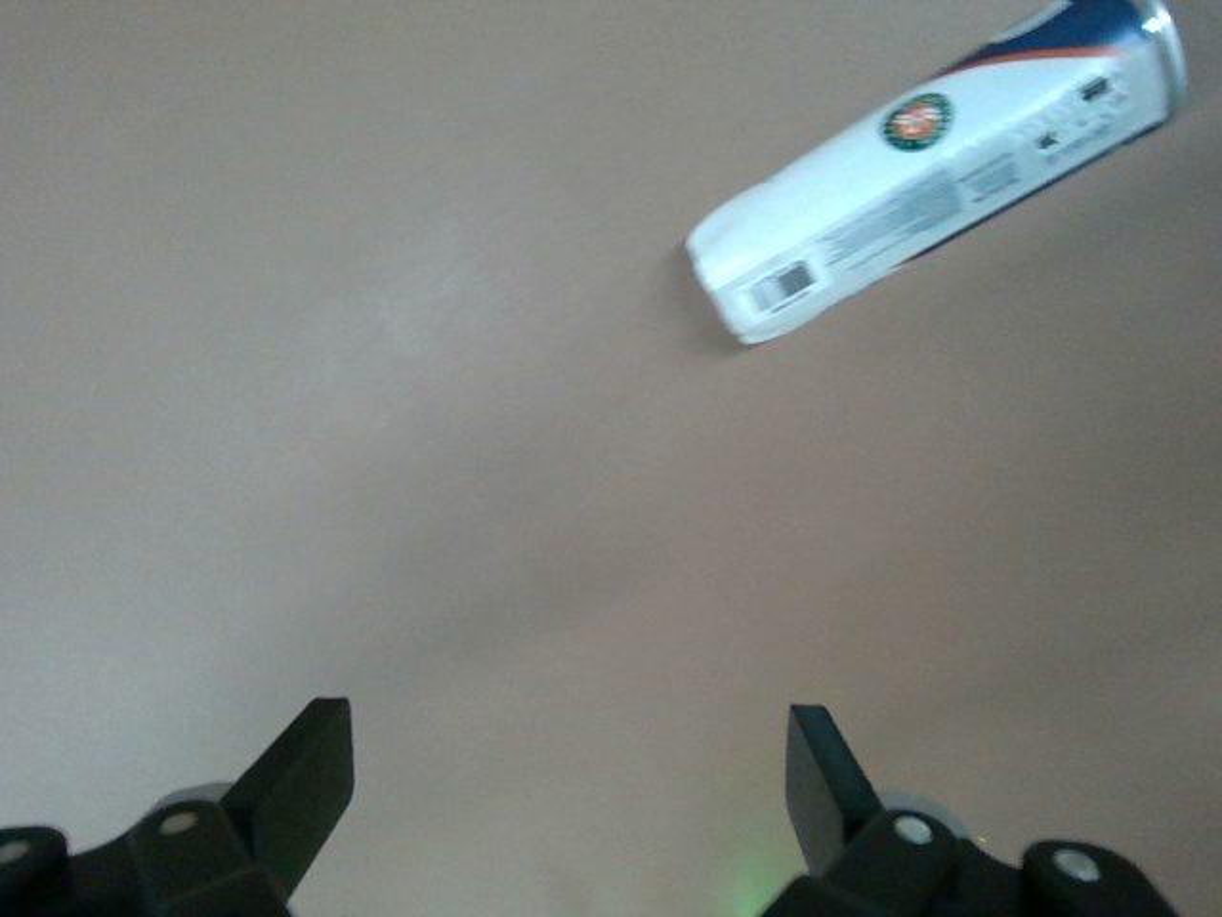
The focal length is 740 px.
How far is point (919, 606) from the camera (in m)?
0.484
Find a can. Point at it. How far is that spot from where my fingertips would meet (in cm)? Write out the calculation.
Where the fingertips would meet: pixel (570, 746), depth ≈ 16.4 cm
Can: pixel (1089, 75), depth ≈ 30.7 cm
Ahead = object depth − fingertip depth = 30.7 − 16.4 = 14.3 cm
Right of the fingertips ≈ 20.8 cm
Down from the fingertips ≈ -22.6 cm
Distance = √(ahead² + right² + down²) = √(14.3² + 20.8² + (-22.6)²) = 33.9 cm
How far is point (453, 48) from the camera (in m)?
0.414
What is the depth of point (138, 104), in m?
0.457
